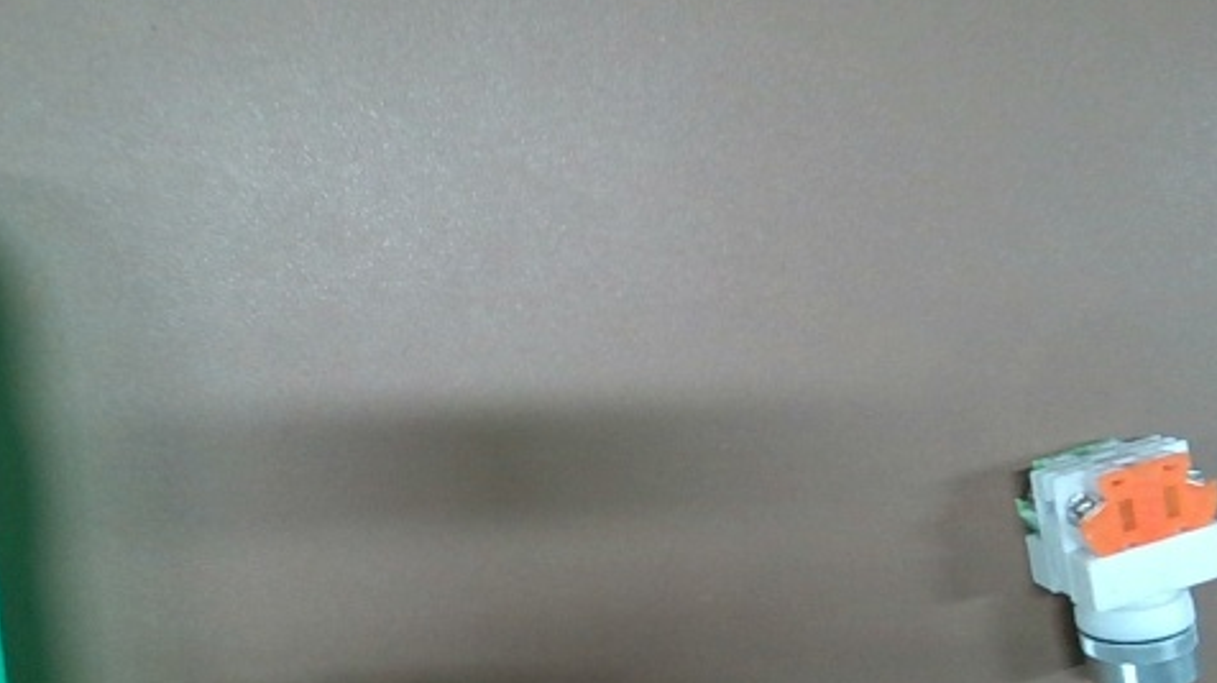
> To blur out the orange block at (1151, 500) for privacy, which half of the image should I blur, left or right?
right
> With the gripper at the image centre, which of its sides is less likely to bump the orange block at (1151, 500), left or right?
left
